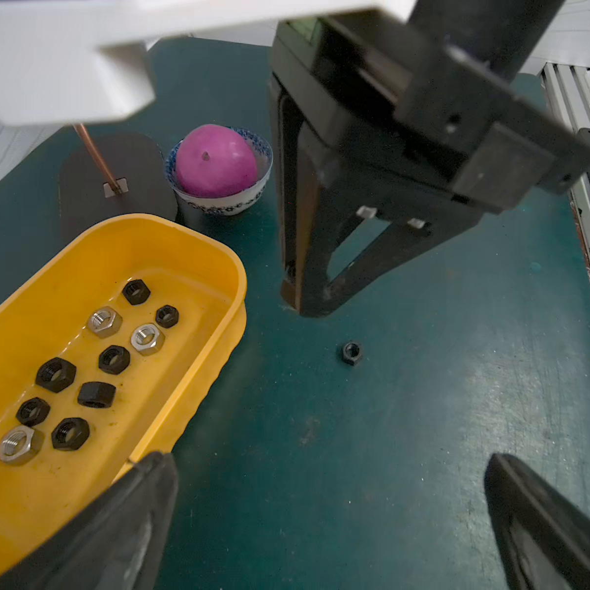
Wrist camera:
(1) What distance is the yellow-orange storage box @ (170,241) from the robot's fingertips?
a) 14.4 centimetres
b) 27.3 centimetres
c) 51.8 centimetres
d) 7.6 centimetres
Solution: b
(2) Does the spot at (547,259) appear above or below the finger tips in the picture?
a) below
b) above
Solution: b
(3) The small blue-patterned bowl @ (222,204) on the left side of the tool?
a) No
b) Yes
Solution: b
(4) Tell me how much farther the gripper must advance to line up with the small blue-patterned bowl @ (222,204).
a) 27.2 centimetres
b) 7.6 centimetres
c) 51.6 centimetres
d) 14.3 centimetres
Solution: a
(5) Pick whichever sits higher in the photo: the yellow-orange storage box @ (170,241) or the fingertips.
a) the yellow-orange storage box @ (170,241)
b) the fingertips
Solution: a
